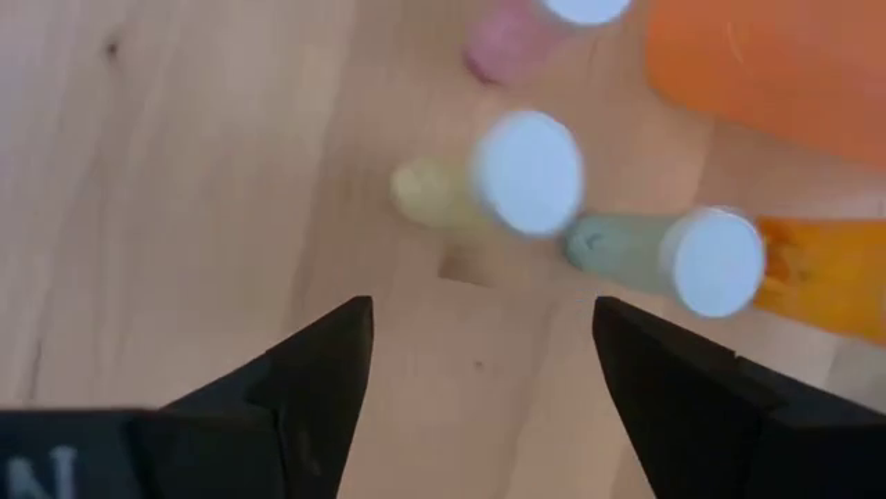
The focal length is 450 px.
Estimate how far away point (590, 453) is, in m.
0.169
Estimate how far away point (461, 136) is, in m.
0.147
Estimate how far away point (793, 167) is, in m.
0.185
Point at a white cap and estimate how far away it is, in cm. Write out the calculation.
Position in the image: (712, 247)
Opposite edges: (689, 215), (743, 307)
Apparent size = √((743 − 689)² + (307 − 215)²) = 107 px
True size ≈ 2.7 cm
Distance from the camera = focal length × true size ÷ apparent size = 450 × 2.7 ÷ 107 = 11.4 cm
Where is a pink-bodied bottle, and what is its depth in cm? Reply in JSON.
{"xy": [523, 28], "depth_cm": 10.8}
